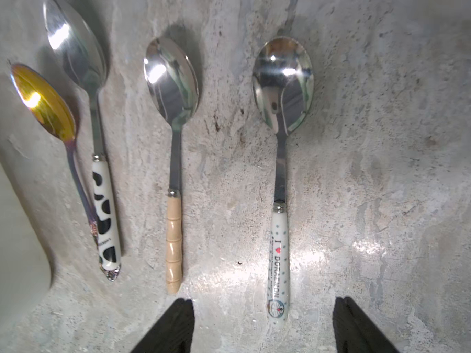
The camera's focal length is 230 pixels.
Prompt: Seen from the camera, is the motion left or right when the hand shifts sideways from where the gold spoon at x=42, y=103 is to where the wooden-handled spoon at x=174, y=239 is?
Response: Right

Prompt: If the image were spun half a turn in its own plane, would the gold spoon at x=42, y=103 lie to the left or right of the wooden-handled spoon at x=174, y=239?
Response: Right

